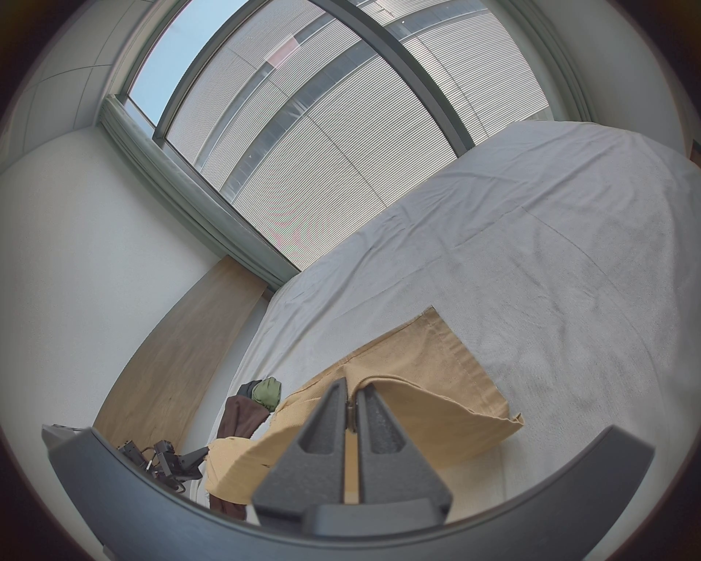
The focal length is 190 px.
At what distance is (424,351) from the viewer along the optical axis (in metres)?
0.290

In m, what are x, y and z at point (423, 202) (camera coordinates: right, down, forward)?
(0.302, -0.321, 0.712)

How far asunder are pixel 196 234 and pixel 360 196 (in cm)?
120.1

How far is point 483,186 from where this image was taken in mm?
484

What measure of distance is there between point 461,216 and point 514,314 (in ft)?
1.143

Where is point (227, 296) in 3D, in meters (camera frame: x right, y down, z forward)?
(-0.795, 0.102, 1.088)

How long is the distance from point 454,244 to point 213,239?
4.689 ft

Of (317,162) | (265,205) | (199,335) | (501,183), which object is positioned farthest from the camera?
(265,205)

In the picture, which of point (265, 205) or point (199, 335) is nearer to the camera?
point (199, 335)

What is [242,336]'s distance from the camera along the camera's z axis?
1.044 metres

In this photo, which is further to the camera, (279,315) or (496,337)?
(279,315)

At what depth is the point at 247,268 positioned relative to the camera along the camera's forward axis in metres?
1.302

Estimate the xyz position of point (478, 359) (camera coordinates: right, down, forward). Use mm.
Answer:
(182, 110, 223)

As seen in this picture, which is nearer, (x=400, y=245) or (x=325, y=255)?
(x=400, y=245)

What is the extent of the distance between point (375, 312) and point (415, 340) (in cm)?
15.5

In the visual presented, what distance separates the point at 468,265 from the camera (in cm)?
35.0

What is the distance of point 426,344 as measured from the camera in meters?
0.297

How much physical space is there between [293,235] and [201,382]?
103.2 cm

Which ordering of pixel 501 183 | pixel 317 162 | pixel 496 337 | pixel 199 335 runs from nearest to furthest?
pixel 496 337, pixel 501 183, pixel 199 335, pixel 317 162

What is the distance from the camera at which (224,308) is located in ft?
3.380

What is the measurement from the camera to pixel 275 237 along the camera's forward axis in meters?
1.257

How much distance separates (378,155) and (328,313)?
90.5cm

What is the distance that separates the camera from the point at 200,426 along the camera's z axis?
59.1 centimetres
